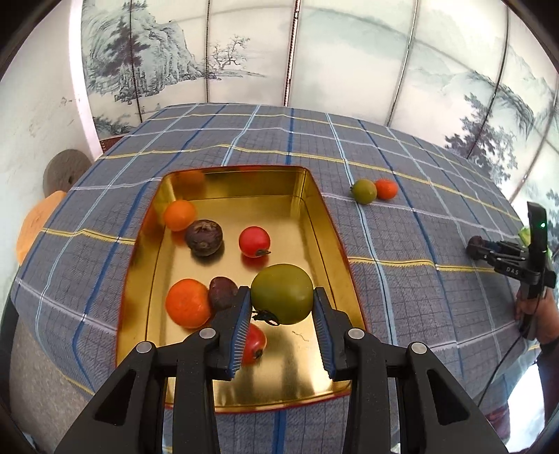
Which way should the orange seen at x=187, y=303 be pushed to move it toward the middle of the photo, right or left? Right.
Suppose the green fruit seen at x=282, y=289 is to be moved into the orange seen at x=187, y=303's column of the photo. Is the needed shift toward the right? No.
